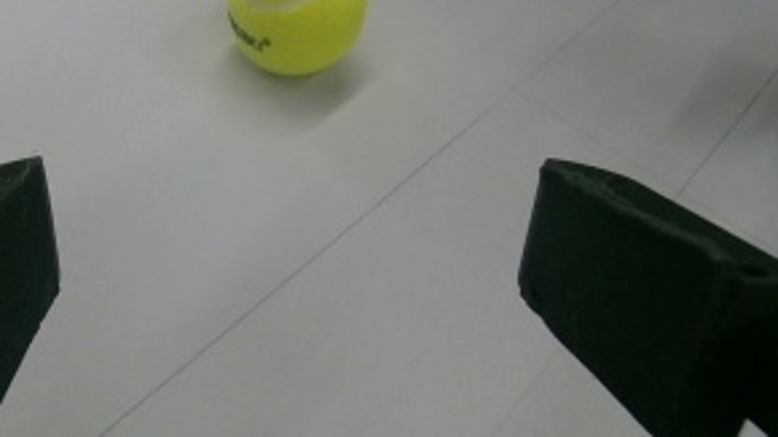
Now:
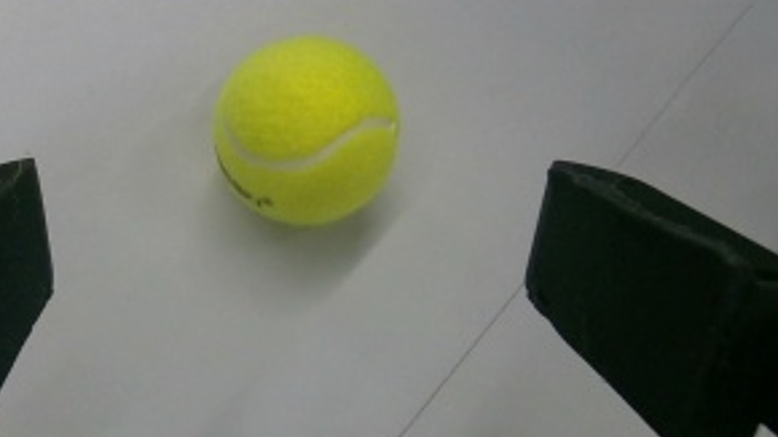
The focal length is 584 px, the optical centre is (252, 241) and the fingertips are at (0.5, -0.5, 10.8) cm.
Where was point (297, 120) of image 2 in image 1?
out of view
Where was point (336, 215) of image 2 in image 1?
[321, 63]
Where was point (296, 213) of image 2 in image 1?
[289, 53]
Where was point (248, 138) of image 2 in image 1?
out of view
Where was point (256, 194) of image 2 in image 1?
[258, 37]
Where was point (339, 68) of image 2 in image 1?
out of view
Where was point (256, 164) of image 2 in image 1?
[258, 9]
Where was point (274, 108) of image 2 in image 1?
out of view
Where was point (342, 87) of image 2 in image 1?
out of view
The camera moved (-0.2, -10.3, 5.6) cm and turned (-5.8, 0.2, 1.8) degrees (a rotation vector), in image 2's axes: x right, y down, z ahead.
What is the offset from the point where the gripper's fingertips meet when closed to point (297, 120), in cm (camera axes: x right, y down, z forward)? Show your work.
Match in image 1: out of view, so can't triangulate
Estimated depth ≈ 18.0 cm
Right of the camera = (x − centre x) × depth ÷ focal length = (297 − 252) × 18.0 ÷ 584 = 1.4 cm
Down from the camera = (y − centre y) × depth ÷ focal length = (120 − 241) × 18.0 ÷ 584 = -3.7 cm
From the fingertips = (right, down, depth) − fingertips = (1.4, -3.7, 18.0) − (0.5, -0.5, 10.8) = (0.9, -3.2, 7.2) cm
Between the fingers? no
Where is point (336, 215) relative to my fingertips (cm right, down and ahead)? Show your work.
Match in image 1: (321, 63)
Lens distortion: small
Without the rotation = (321, 63) rotated by (5.8, -0.2, -1.8) degrees = (315, -6)
Disparity in y = -6 − 215 = -221 px
Pixels from centre = -6 − 241 = -247 px
Depth = (focal length × move down − pixels from centre × move ahead) ÷ disparity = (584 × (-10.3) − (-247) × 5.6) ÷ (-221) = (-6015.2 − (-1383.2)) ÷ (-221) = -4632 ÷ (-221) = 21.0 cm
Right of the camera = (x − centre x) × depth ÷ focal length = (336 − 252) × 21.0 ÷ 584 = 3.0 cm
Down from the camera = (y − centre y) × depth ÷ focal length = (215 − 241) × 21.0 ÷ 584 = -0.9 cm
From the fingertips = (right, down, depth) − fingertips = (3.0, -0.9, 21.0) − (0.5, -0.5, 10.8) = (2.5, -0.4, 10.2) cm
Between the fingers? no
